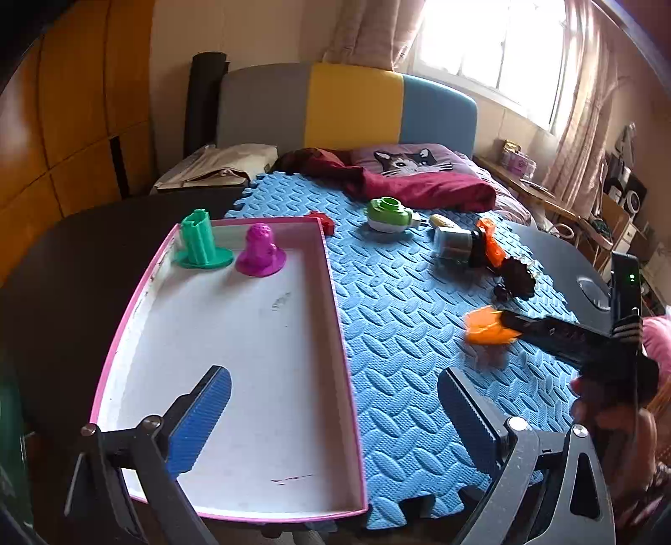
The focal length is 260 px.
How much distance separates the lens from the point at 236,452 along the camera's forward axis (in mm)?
141

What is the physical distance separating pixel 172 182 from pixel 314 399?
2.235 feet

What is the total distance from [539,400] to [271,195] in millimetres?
489

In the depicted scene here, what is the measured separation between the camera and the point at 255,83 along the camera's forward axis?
29.36 inches

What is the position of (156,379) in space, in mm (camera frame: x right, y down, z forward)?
(-146, 72, 168)

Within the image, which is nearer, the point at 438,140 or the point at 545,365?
the point at 545,365

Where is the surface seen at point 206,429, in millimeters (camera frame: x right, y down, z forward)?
(-49, 53, 81)

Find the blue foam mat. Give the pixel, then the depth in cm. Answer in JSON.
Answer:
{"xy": [398, 334], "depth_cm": 23.3}

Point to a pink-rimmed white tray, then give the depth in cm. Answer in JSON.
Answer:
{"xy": [331, 302], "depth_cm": 22.1}

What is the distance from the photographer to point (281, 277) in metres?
0.268

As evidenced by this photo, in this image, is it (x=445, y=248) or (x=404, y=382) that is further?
(x=445, y=248)

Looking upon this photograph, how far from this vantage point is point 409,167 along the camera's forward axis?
2.441 feet

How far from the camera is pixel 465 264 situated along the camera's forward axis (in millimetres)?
332

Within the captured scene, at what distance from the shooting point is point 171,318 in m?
0.213

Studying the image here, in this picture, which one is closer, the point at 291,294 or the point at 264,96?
the point at 291,294

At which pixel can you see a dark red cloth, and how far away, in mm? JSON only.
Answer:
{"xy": [420, 189], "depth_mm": 440}

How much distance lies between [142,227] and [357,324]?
1.394 feet

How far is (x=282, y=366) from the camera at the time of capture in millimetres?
195

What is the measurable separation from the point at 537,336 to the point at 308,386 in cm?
23.3

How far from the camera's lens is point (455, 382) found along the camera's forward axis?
92 millimetres
